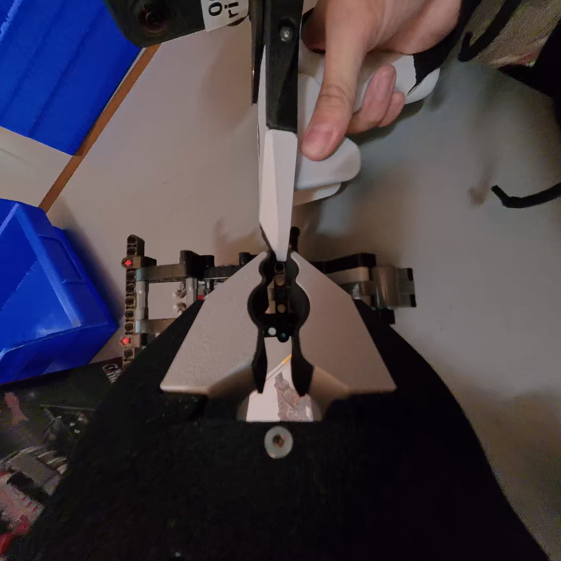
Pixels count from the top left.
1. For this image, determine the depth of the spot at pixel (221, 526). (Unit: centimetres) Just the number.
4
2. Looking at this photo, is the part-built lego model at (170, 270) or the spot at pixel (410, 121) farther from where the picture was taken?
spot at pixel (410, 121)
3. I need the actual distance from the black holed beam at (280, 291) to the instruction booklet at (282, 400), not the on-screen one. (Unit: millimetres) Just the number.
130
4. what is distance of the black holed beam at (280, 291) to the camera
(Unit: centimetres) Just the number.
14
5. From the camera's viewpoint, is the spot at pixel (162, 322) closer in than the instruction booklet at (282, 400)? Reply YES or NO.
YES
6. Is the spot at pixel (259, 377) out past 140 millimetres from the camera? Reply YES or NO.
NO
